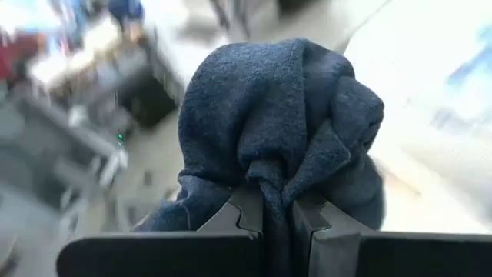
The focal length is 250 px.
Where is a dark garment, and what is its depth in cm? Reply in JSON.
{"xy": [280, 116], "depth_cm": 9.1}
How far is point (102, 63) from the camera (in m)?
2.396
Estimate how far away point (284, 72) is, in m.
0.094
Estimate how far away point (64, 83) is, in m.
2.285
